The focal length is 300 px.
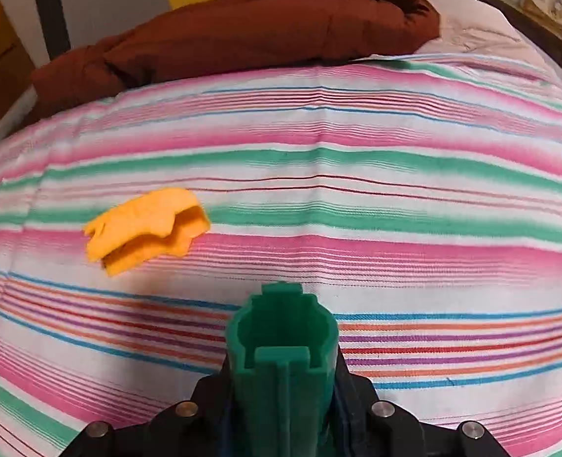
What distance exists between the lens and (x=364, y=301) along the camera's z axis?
131 millimetres

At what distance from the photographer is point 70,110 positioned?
303mm

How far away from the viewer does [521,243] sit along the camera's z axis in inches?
5.35

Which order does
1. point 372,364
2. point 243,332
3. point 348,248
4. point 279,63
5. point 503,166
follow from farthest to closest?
1. point 279,63
2. point 503,166
3. point 348,248
4. point 372,364
5. point 243,332

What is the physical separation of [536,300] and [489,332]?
0.131ft

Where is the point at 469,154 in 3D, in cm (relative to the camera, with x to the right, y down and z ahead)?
(12.7, -5.5, 17.5)

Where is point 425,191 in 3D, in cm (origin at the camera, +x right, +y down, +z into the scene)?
(8.3, -2.3, 16.1)

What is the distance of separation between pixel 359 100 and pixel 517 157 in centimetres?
12.9

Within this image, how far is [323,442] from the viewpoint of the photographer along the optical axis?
76mm

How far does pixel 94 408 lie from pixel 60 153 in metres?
0.245

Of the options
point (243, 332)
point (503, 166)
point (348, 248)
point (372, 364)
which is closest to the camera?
point (243, 332)

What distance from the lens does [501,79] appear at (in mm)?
236

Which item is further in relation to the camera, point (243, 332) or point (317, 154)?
point (317, 154)

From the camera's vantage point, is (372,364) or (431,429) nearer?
(431,429)

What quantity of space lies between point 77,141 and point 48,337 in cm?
19.7

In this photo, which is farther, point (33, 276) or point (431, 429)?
point (33, 276)

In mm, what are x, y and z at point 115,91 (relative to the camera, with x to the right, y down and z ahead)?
(-197, -173, 303)

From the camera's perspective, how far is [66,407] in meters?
0.108

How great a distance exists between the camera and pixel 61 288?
0.491 feet

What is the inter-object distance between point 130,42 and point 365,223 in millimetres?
320

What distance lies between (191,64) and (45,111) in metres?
0.254

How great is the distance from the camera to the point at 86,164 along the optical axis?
0.704ft

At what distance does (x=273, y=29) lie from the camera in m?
0.221
